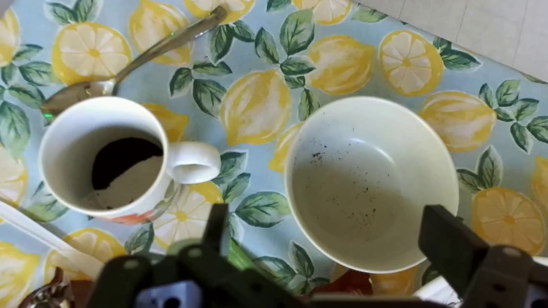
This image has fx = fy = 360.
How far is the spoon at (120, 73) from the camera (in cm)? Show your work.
Actual span ≈ 19.7 cm
Edges: (43, 115), (222, 20)
Span in the image = √((222 − 43)² + (115 − 20)²) = 203 px
Depth = focal length × actual span ÷ span in the image = 360 × 19.7 ÷ 203 = 34.9 cm
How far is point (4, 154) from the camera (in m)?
0.33
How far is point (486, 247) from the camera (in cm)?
12.4
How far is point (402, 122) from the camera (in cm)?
31.4
